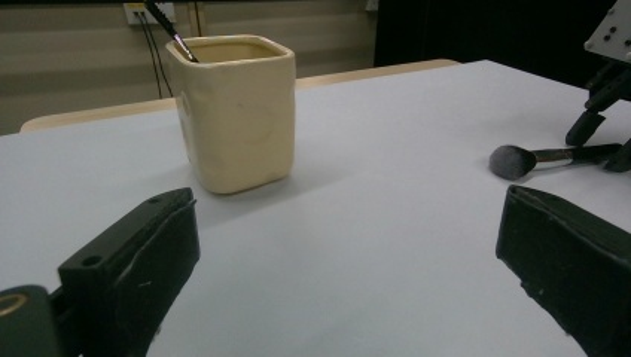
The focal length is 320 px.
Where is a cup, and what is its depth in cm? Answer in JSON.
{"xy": [235, 100], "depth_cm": 22.2}
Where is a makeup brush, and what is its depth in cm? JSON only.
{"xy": [514, 161], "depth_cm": 30.1}
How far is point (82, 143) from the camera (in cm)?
33.2
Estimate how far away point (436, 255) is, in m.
0.226
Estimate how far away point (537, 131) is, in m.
0.400
